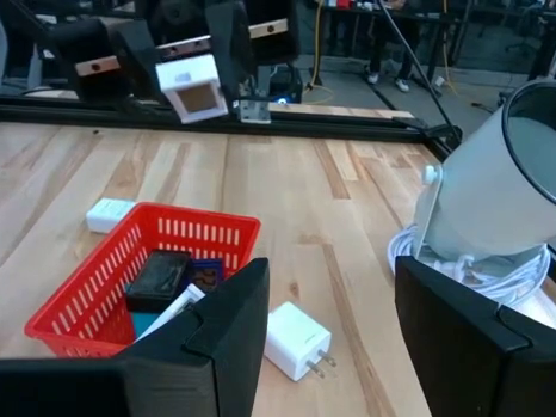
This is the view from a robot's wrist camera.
To grasp the white charger block at (187, 75), what opening width is needed? Measure in millimetres. Number only. 34
how far apart the white charger block at (187, 75) and the white plug at (298, 338)
Measure in millimetres. Number only. 191
Ranking the white charger block at (187, 75) and the white plug at (298, 338) by distance from the camera, which comes out farther? white plug
